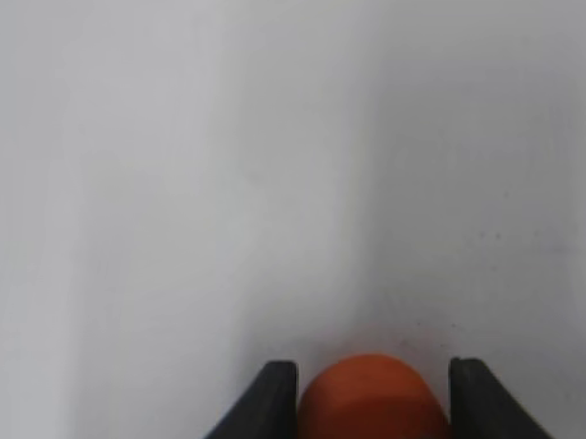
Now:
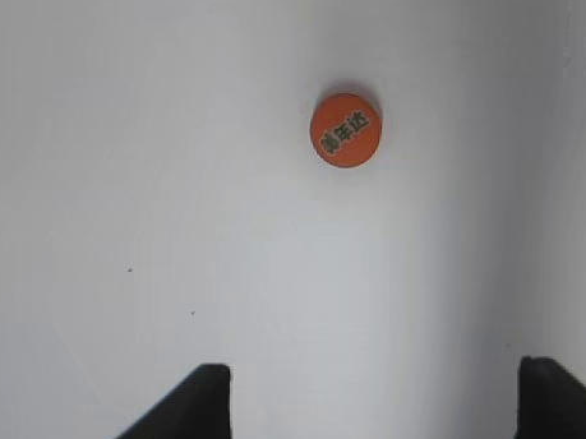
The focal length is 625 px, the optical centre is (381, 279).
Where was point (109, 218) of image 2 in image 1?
out of view
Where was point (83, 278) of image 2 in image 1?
out of view
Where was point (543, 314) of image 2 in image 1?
out of view
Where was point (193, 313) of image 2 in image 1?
out of view
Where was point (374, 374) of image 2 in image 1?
out of view
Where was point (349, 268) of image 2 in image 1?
out of view
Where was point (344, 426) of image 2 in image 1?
out of view
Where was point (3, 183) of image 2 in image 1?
out of view
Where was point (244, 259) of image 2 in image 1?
out of view
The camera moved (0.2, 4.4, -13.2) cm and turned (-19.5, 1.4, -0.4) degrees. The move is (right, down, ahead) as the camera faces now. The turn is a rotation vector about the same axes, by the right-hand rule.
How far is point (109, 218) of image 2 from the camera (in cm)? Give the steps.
Same point in image 1: out of view, so can't triangulate
Estimated depth ≈ 27.4 cm
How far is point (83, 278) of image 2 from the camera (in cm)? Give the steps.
Same point in image 1: out of view, so can't triangulate
Estimated depth ≈ 28.4 cm
